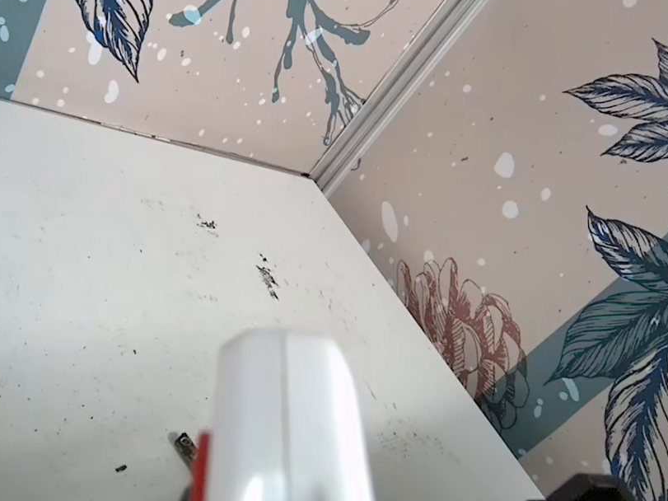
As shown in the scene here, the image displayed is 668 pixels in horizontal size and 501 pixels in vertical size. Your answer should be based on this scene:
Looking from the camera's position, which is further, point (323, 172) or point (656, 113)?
point (323, 172)

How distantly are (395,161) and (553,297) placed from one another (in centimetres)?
31.2

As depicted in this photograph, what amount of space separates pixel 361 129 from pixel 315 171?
0.108 metres

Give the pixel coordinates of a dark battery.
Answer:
(184, 442)

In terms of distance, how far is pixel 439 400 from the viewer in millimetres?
740

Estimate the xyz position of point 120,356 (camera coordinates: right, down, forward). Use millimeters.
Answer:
(-166, 75, 420)

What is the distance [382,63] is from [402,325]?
0.397 m

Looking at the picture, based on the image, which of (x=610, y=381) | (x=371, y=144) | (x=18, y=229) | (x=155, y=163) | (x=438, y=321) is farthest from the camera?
(x=371, y=144)

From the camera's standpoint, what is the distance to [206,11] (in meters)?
0.645

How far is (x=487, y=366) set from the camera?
860 mm

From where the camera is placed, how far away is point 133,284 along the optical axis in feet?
1.574

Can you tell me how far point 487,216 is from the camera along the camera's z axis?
86.2cm

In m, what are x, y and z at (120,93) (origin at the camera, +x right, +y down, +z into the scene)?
(-0.267, -0.184, 0.650)

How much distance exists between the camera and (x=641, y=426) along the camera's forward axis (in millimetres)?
752

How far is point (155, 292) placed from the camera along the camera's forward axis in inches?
19.50

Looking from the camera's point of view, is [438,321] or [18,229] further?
[438,321]

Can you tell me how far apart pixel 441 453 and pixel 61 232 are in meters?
0.457

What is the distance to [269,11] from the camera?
2.308 feet
